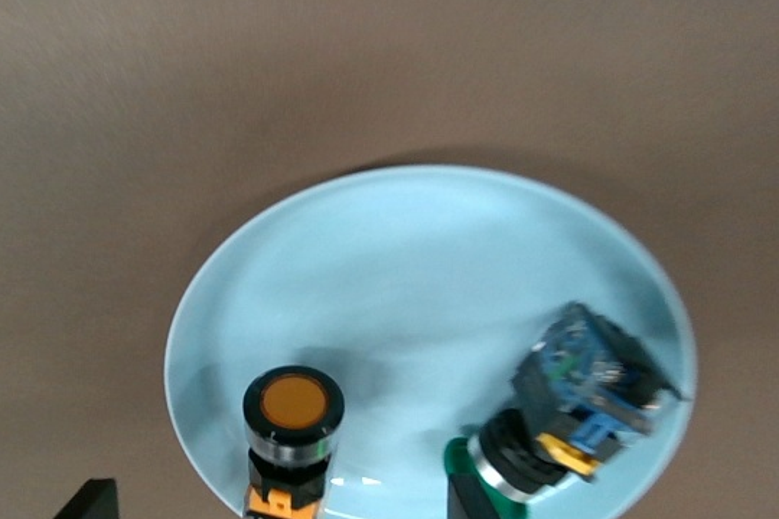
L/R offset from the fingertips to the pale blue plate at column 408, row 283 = 4 cm right
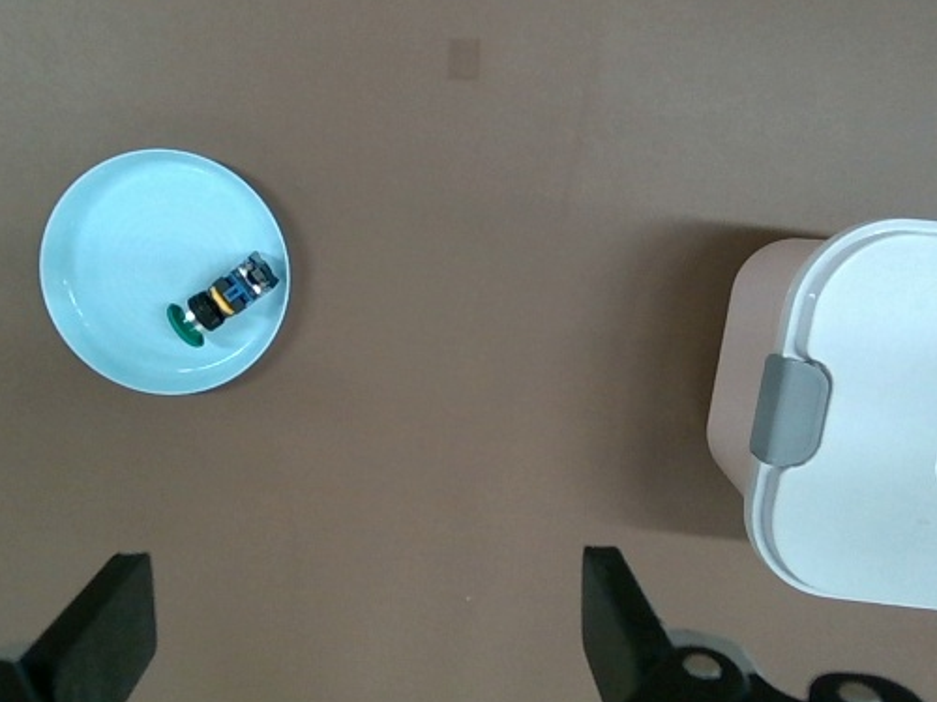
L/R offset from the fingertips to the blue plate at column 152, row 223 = 19 cm left
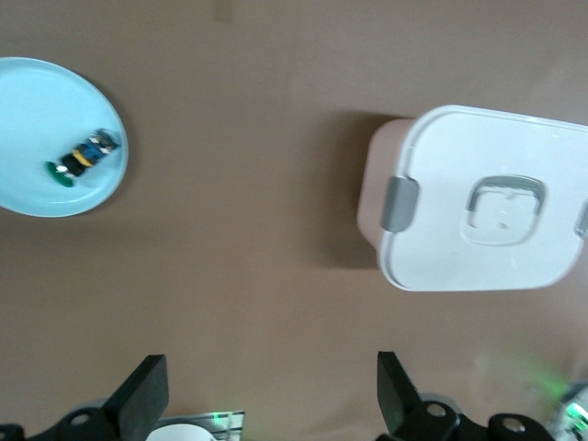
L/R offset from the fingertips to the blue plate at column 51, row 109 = 28 cm left
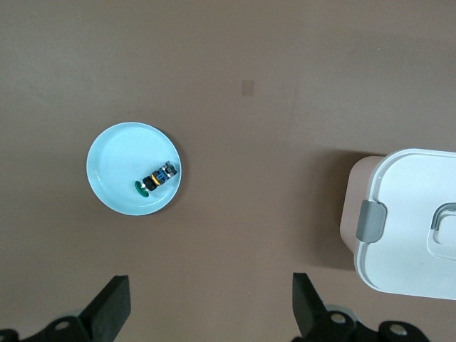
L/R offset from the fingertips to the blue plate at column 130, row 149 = 19 cm left
